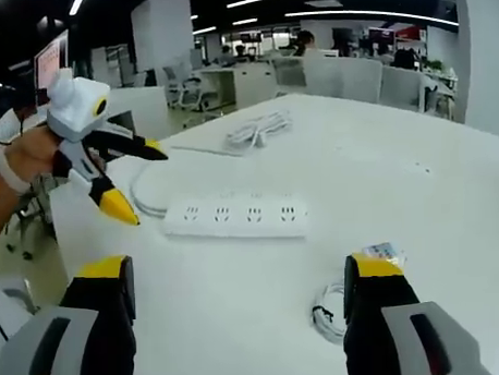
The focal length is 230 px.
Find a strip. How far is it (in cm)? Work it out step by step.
Pixel: (236, 218)
Edges: (235, 197), (235, 238)
Size in the image = 238 - 197 = 41 px
Physical size ≈ 5.9 cm
Distance from the camera = focal length × physical size / size in the image = 230 × 5.9 / 41 = 33.1 cm
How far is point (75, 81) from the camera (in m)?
0.208
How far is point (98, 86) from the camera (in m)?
0.233
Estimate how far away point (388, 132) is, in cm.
58.7
